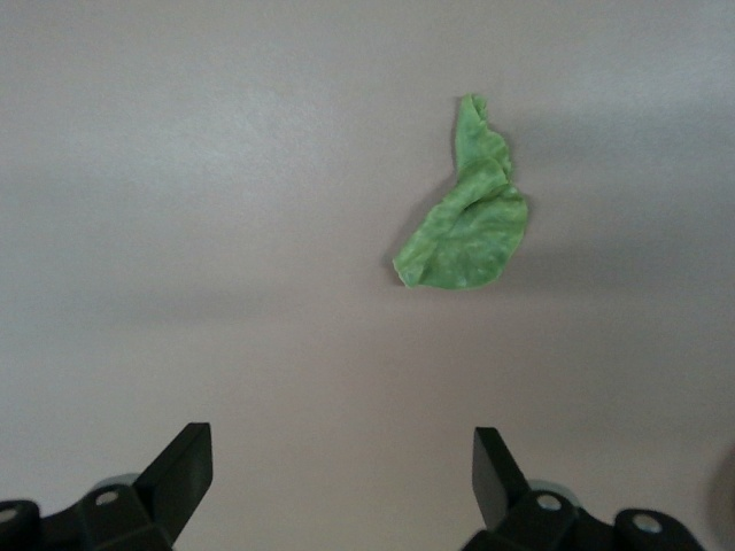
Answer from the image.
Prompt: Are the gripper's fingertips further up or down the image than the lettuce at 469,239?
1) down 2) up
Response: 1

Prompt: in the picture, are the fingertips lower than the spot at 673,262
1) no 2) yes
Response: 2

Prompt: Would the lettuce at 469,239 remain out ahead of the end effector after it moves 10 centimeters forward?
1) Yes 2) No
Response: 1

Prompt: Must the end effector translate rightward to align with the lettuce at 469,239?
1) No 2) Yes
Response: 2

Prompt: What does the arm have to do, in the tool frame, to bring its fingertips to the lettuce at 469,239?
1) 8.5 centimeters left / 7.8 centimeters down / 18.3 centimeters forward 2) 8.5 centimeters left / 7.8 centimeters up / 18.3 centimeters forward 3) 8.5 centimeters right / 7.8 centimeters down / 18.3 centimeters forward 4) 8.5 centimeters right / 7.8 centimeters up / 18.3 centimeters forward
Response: 4

